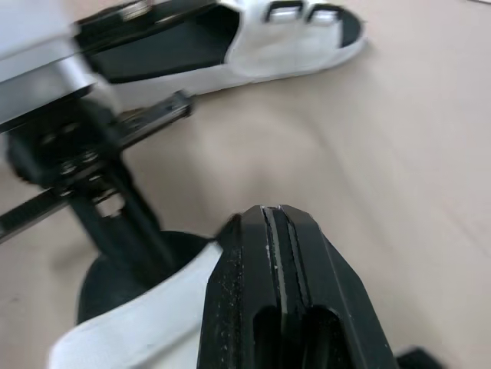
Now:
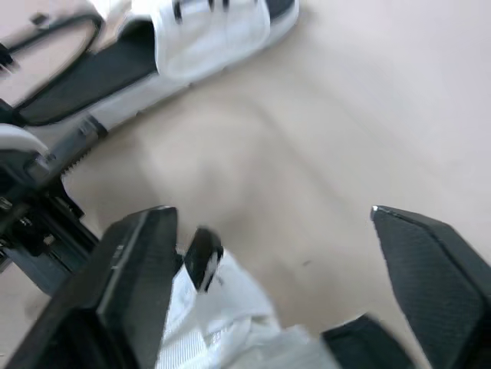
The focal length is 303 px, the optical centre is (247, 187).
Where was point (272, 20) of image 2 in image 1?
[341, 45]
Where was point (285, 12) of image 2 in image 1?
[351, 43]
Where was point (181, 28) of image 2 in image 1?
[265, 28]
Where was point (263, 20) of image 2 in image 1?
[332, 42]
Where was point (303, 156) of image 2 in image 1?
[349, 179]
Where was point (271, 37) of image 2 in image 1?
[334, 59]
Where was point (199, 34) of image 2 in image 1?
[277, 39]
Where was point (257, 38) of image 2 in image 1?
[325, 57]
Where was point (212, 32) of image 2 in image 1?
[290, 40]
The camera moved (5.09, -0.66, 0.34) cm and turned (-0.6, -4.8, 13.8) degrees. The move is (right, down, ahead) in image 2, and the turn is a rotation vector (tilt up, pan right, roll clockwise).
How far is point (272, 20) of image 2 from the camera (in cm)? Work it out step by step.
Same point in image 1: (341, 45)
Lens distortion: small
Without the rotation = (341, 45) rotated by (0.6, 4.8, -13.8) degrees = (331, 15)
Shift in x = 331 - 272 = 59 px
Pixels from centre = 331 - 247 = 84 px
Depth = (focal length * move right - pixels from centre * move ahead) / shift = (303 * 5.09 - 84 * 0.34) / 59 = (1542.27 - 28.56) / 59 = 1513.71 / 59 = 25.7 cm
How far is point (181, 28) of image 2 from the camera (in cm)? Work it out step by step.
Same point in image 1: (265, 28)
Lens distortion: small
Without the rotation = (265, 28) rotated by (0.6, 4.8, -13.8) degrees = (251, 21)
Shift in x = 251 - 181 = 70 px
Pixels from centre = 251 - 247 = 4 px
Depth = (focal length * move right - pixels from centre * move ahead) / shift = (303 * 5.09 - 4 * 0.34) / 70 = (1542.27 - 1.36) / 70 = 1540.91 / 70 = 22.0 cm
